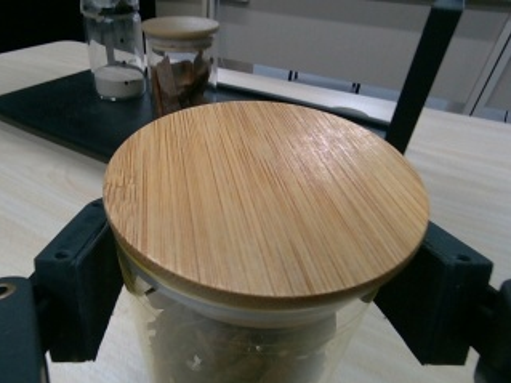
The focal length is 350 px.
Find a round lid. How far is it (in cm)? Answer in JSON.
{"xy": [173, 28], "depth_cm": 28.8}
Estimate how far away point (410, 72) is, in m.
0.138
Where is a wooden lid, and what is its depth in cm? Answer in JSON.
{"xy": [268, 204], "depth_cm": 5.7}
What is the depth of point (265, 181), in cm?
6.1
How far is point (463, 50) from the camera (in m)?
1.282
